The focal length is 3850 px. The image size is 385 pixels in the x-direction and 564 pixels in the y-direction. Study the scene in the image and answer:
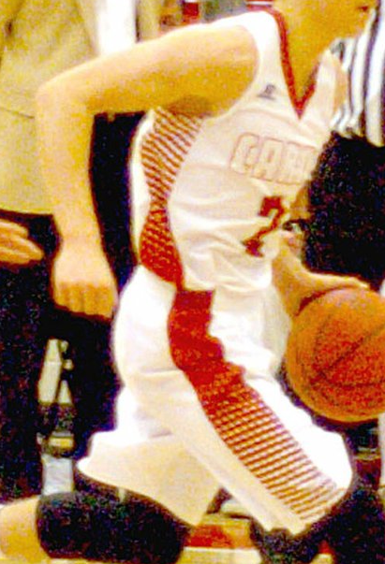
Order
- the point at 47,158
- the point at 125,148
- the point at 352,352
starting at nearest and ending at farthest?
the point at 47,158 → the point at 352,352 → the point at 125,148

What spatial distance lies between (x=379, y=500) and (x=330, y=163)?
3.26 meters

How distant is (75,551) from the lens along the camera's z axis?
7137 millimetres

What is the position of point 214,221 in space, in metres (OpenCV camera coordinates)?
(0.04, -0.11, 6.86)

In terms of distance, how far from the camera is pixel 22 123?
10.9m

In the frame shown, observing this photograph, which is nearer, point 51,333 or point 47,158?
point 47,158

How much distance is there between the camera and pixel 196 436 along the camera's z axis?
675 centimetres

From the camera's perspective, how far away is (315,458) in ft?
21.9

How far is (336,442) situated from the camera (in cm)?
685

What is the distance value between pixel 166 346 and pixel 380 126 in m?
3.12

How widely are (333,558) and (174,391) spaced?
41 centimetres

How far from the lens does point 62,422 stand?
14238 millimetres

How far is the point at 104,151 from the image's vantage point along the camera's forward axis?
10.6 meters

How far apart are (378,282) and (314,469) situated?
10.9ft

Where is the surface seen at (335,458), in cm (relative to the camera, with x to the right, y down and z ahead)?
(25, 31, 674)

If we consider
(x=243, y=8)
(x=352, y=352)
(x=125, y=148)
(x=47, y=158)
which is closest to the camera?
(x=47, y=158)

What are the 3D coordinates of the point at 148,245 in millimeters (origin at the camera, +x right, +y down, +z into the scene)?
(-79, -65, 6902)

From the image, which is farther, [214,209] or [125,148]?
[125,148]

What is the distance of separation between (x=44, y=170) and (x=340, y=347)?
51.5 inches

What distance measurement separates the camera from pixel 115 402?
36.4 feet

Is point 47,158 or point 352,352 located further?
point 352,352

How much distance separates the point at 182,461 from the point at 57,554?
1.23 feet

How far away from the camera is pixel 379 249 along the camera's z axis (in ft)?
32.1
